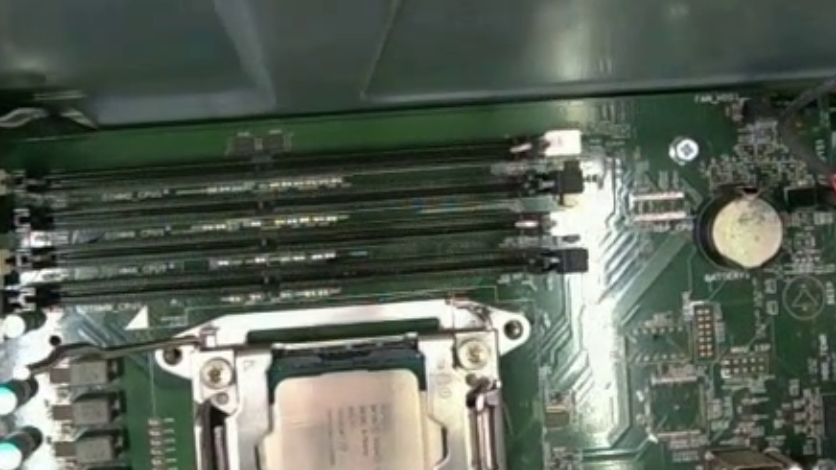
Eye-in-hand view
- camera depth of the metal-framed socket: 207 mm
- the cpu distance from lens: 202 mm
- estimated width of the coin battery: 23 mm
- 3D dist the coin battery @ (x=735, y=229) to the cpu @ (x=349, y=415): 117 mm
- the coin battery camera depth: 208 mm
